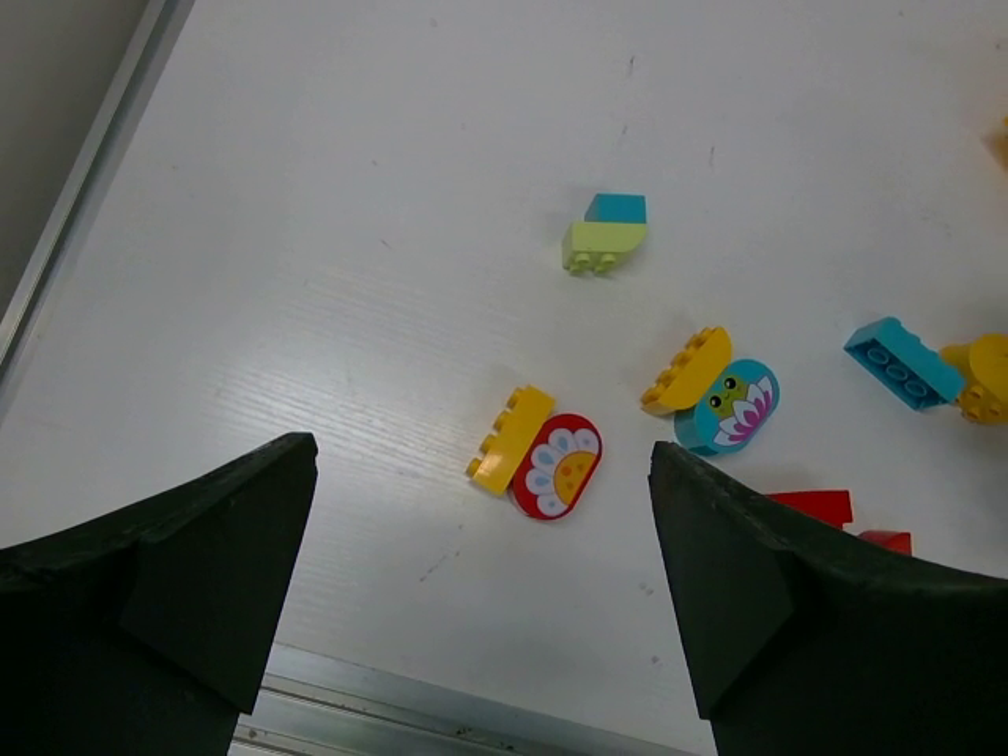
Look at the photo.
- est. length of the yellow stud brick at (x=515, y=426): 6.2 centimetres
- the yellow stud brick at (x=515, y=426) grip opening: 2.2 centimetres
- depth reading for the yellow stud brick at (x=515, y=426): 35.0 centimetres
